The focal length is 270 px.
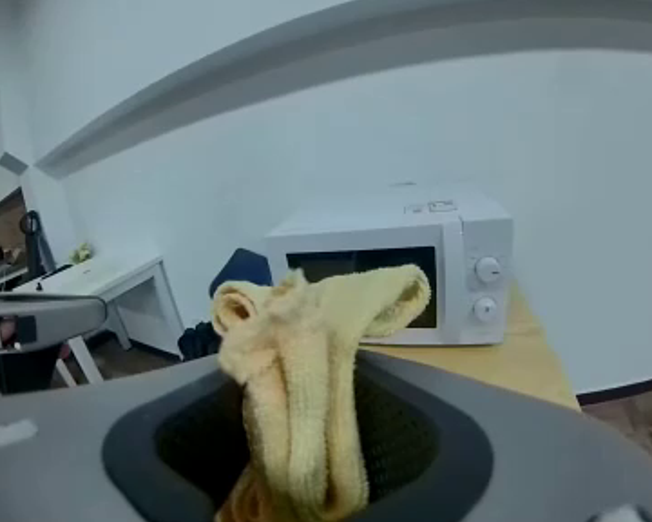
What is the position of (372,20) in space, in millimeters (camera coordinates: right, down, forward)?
(155, -699, 622)

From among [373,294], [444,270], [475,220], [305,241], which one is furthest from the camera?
[305,241]

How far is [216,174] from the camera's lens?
39.14 inches

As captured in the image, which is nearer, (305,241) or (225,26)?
(305,241)

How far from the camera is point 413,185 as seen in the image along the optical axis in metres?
0.79

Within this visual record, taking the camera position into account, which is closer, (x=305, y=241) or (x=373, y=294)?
(x=373, y=294)

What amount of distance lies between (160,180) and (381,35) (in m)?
1.10

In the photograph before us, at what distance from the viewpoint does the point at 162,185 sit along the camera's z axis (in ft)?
3.63

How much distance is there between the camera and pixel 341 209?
0.61 metres

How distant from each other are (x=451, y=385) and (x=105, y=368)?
2.33m

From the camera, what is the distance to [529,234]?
74.6 cm

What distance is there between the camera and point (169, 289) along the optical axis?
1.35 m

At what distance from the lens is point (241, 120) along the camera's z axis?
0.87 m

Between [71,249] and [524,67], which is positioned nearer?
[524,67]

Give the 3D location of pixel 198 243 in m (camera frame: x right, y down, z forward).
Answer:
(-0.582, -0.069, 1.165)

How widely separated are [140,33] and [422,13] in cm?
100.7

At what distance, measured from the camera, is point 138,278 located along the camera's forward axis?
1.17 meters

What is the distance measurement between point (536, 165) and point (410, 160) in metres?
0.38

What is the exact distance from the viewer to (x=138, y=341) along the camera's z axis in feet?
5.78

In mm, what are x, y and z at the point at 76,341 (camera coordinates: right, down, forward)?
(-1022, 378, 875)

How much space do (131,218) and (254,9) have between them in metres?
1.23

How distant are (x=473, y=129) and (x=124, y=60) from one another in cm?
130.6

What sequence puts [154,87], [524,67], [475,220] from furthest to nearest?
[154,87]
[524,67]
[475,220]
